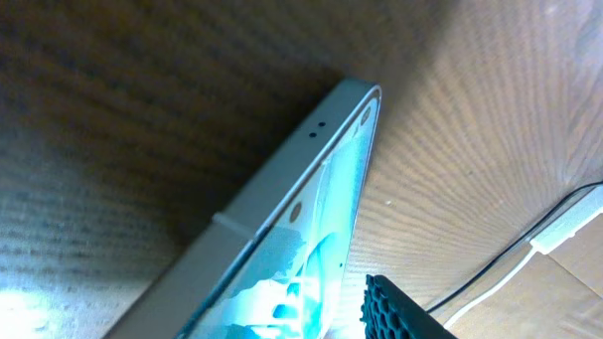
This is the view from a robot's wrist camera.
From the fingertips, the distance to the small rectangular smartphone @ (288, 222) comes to 4 centimeters.
